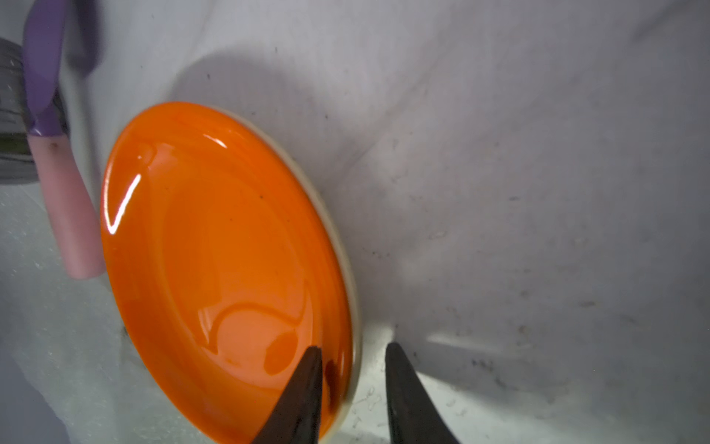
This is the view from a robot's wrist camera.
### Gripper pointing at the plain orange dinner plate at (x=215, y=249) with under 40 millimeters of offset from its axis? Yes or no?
no

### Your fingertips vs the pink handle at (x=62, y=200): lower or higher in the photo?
lower

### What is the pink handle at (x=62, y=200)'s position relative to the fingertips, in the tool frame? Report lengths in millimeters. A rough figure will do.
left: 205 millimeters; up: 20 millimeters; forward: 98 millimeters

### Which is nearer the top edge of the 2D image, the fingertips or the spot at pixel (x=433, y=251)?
the spot at pixel (x=433, y=251)

